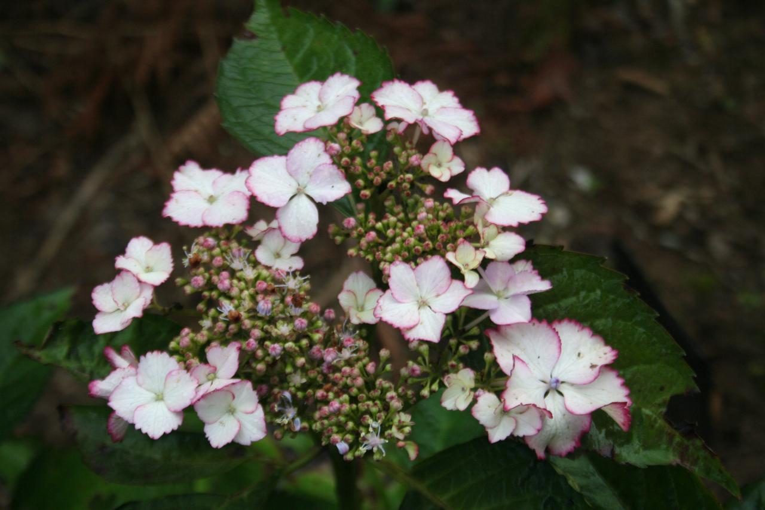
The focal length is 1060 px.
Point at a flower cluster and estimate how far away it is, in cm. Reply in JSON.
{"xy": [404, 291], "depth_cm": 28.8}
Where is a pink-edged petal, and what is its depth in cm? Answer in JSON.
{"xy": [527, 346], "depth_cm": 29.2}
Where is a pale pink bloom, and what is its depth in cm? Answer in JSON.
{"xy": [560, 379], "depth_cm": 28.7}
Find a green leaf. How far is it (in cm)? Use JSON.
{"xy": [634, 360], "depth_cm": 30.8}
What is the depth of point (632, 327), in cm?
30.6
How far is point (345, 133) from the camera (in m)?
0.321
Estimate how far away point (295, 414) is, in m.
0.299
